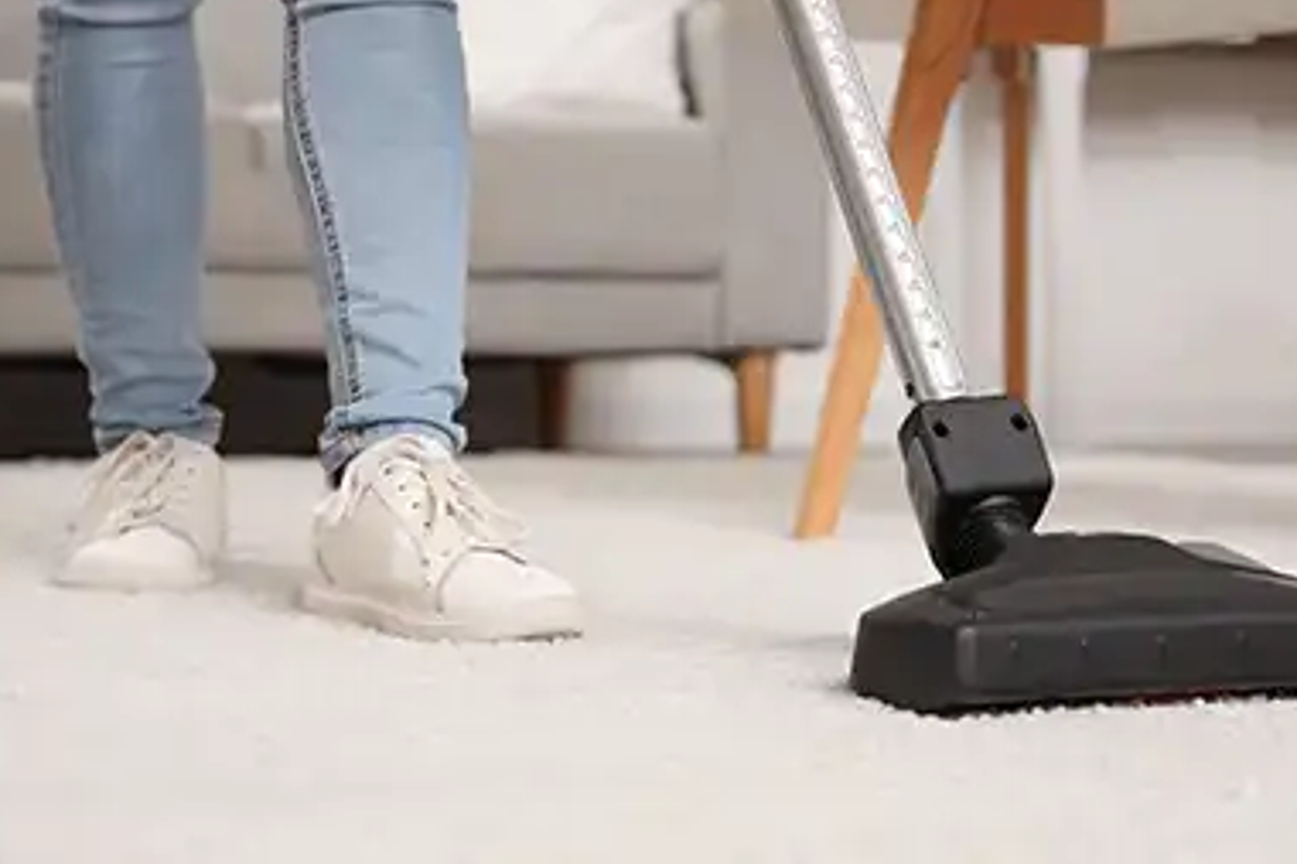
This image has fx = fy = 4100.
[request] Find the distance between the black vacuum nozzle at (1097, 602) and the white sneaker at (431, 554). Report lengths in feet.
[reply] 1.3
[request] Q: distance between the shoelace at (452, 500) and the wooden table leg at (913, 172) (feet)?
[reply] 2.4
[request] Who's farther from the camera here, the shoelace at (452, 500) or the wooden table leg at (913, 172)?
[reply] wooden table leg
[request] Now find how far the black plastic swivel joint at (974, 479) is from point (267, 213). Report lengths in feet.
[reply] 6.1
